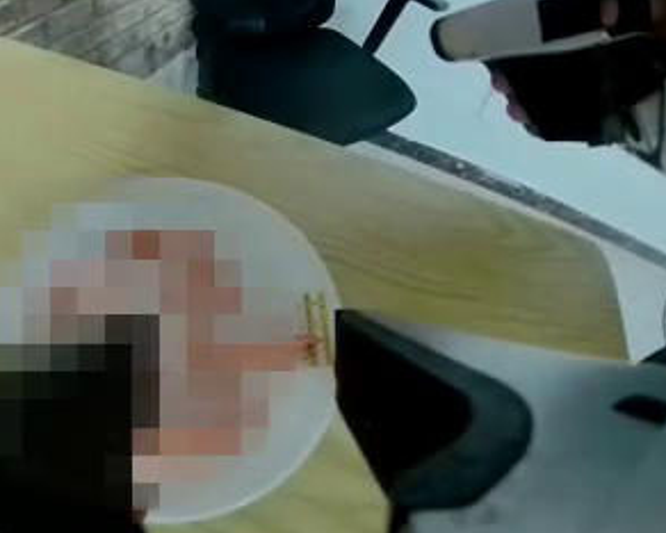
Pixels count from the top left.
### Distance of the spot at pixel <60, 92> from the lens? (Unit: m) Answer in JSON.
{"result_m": 0.180}

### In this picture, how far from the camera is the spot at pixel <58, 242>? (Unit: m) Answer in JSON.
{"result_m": 0.133}

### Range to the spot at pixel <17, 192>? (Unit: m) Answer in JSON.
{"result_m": 0.142}

